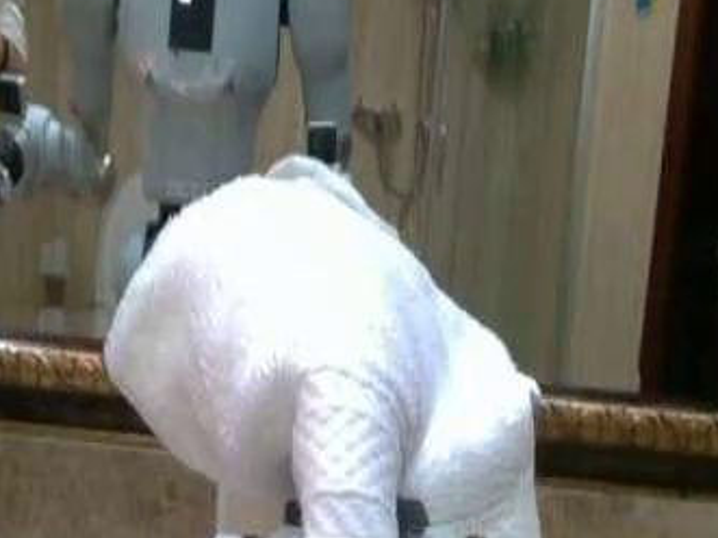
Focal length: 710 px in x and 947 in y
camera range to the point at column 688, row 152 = 1.65 meters
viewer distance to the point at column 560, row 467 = 0.49 meters
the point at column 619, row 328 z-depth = 1.87 meters
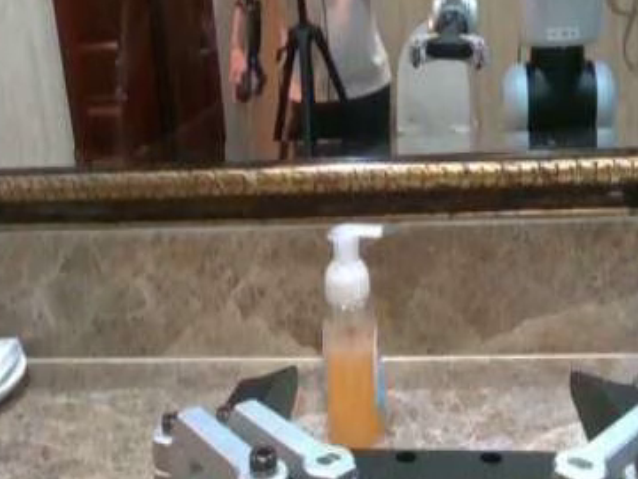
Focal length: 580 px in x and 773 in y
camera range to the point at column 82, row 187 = 0.62 meters
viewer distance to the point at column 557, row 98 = 0.93 meters
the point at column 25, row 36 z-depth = 1.19 meters
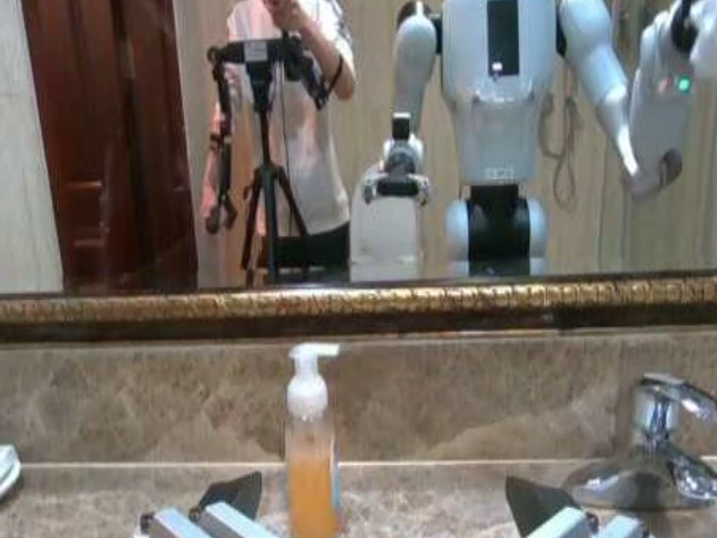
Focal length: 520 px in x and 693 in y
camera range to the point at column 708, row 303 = 0.48 meters
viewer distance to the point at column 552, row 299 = 0.48 meters
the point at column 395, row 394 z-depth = 0.54 meters
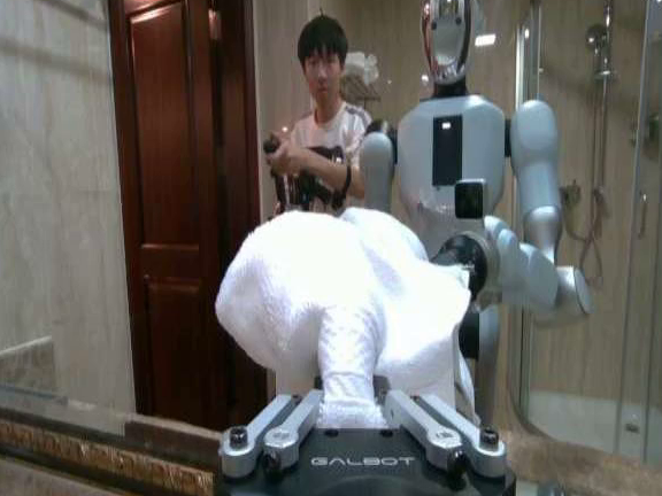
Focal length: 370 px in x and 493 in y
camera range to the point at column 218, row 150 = 1.80 meters
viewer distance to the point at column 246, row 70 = 1.75 meters
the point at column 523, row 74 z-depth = 2.09 meters
